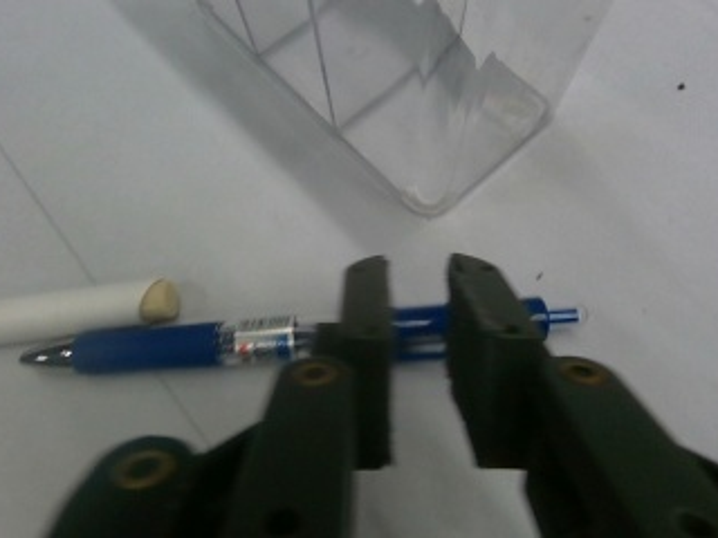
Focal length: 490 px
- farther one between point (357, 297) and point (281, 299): point (281, 299)
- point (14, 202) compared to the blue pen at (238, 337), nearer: blue pen at (238, 337)
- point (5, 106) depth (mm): 167
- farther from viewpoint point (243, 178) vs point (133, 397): point (243, 178)
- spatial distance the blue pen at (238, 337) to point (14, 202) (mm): 90
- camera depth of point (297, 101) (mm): 160
